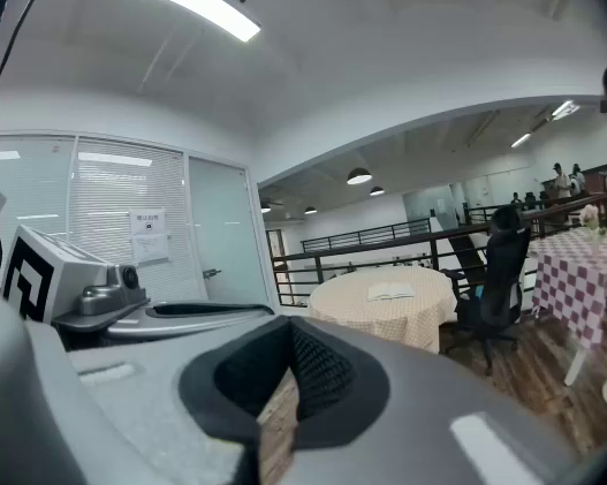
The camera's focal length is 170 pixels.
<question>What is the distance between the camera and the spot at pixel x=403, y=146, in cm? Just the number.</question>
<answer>560</answer>
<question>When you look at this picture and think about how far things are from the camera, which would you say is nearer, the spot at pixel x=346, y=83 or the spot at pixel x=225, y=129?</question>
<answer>spot at pixel x=346, y=83</answer>
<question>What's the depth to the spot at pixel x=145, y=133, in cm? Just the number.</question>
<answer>122</answer>
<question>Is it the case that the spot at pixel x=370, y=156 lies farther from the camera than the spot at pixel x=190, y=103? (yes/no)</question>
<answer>yes</answer>
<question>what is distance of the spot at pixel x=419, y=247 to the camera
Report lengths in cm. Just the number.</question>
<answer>676</answer>
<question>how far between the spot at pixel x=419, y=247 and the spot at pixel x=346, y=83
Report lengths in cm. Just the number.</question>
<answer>702</answer>
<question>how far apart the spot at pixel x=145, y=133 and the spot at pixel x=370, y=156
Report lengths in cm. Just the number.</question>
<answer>688</answer>
